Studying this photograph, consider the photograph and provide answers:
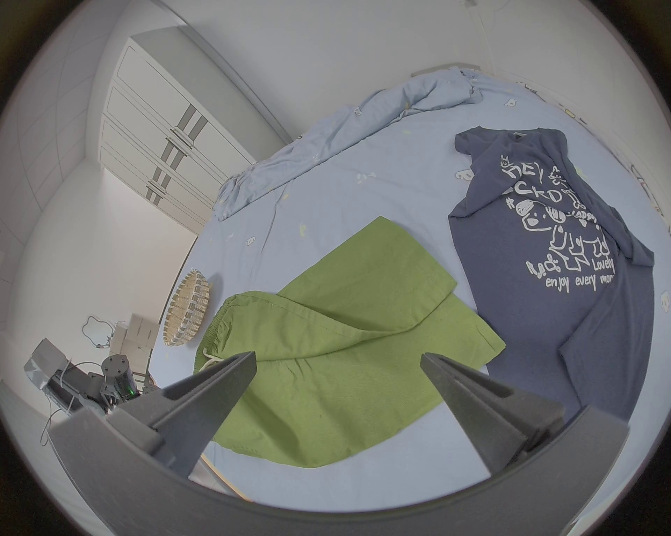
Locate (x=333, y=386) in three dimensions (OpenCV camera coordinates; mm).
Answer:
(-2, 153, 208)

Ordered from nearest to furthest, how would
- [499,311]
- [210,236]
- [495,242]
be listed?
[499,311]
[495,242]
[210,236]

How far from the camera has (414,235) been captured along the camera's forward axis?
10.44 inches

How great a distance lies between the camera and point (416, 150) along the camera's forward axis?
0.363m

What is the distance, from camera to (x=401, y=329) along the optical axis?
197 millimetres

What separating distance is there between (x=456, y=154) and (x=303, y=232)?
38.1 cm

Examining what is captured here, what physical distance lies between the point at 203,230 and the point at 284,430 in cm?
140.3

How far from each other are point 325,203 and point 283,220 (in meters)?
0.143

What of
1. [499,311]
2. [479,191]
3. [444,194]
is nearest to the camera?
[499,311]

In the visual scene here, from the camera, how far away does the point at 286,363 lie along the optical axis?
25.8cm

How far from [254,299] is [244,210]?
1.925 feet

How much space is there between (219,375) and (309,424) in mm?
215

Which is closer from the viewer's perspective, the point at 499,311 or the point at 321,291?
the point at 499,311

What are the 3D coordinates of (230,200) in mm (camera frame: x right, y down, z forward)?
(-573, -371, 869)

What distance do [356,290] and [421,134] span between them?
0.463 metres

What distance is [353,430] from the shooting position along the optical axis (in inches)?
6.67

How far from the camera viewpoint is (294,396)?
0.225 meters

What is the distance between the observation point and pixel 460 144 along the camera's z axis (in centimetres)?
28.2

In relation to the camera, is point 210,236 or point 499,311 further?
point 210,236

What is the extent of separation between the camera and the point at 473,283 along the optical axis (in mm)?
187

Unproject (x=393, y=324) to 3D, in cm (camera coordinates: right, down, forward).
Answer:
(6.9, 6.7, 20.5)

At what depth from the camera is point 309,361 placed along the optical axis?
0.242 metres

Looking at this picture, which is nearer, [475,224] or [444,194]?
[475,224]
